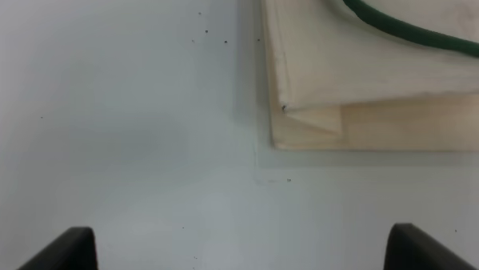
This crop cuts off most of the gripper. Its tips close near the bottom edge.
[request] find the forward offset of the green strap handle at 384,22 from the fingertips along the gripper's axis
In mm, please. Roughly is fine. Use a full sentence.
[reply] Along where the gripper points, the separation between its tips and the green strap handle at 384,22 is 338 millimeters.
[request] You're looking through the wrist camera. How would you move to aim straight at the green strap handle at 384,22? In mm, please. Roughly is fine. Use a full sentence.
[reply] In the plane normal to the approach direction, the tool must move to align with the green strap handle at 384,22 by 138 millimeters right and 3 millimeters up.
